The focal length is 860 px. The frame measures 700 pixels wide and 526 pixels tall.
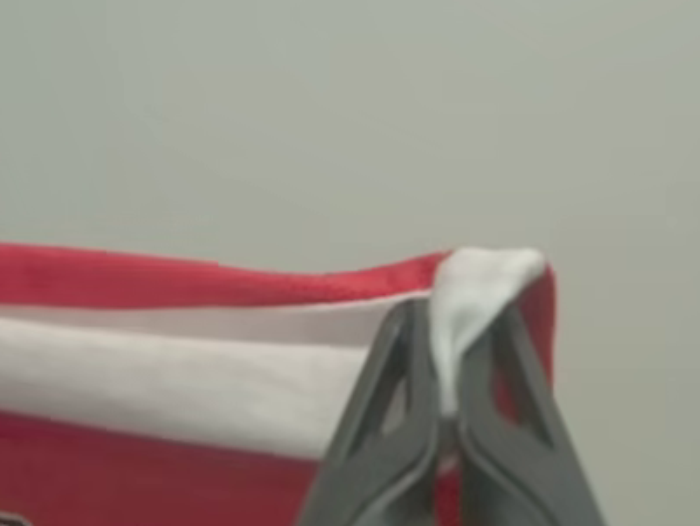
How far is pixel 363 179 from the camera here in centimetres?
70.0

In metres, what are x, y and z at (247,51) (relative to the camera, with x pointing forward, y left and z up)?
(0.720, 0.085, 0.175)

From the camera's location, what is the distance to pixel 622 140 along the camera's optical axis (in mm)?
642

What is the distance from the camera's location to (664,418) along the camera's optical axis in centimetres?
65.1

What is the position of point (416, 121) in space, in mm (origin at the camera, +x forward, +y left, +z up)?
(685, -53, 114)

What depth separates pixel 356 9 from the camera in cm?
69.1

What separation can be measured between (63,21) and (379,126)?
11.58 inches

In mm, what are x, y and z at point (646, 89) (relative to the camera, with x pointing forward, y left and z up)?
(634, -225, 132)

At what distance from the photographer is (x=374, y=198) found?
0.699 m

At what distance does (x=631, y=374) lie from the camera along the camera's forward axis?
656mm

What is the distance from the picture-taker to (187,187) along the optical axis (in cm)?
74.2

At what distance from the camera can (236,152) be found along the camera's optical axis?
72.8cm

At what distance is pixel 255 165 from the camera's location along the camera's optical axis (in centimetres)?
72.5
